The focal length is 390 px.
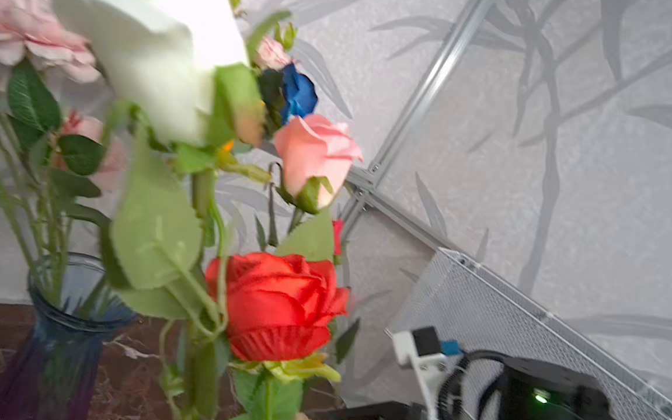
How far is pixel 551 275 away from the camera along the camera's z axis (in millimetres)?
733

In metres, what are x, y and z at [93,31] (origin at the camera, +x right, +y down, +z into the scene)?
(-0.060, -0.041, 0.090)

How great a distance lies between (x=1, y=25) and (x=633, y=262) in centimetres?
80.9

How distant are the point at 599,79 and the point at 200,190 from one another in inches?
31.98

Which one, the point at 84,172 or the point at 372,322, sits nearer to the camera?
the point at 84,172

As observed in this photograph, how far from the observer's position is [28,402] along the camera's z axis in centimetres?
30.4

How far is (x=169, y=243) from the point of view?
116 mm

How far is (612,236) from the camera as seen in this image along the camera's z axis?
70.1 centimetres

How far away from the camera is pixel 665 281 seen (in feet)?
2.150

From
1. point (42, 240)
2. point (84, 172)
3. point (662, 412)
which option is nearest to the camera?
point (84, 172)

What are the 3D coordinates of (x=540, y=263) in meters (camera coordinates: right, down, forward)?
(0.337, 0.090, 0.747)

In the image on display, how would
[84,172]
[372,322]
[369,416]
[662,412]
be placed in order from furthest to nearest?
[372,322]
[662,412]
[369,416]
[84,172]

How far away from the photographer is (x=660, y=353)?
2.090 ft

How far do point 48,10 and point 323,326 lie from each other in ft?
0.784

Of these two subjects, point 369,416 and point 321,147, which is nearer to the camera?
point 321,147

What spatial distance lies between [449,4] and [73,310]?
84.9 centimetres

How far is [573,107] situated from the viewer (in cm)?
77.6

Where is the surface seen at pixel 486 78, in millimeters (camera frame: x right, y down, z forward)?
(285, -240, 874)

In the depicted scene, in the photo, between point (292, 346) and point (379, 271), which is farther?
point (379, 271)

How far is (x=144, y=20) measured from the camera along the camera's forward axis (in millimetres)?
86

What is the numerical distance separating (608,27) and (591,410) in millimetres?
665

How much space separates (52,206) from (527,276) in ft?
2.405

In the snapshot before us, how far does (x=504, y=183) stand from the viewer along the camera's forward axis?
2.654 feet
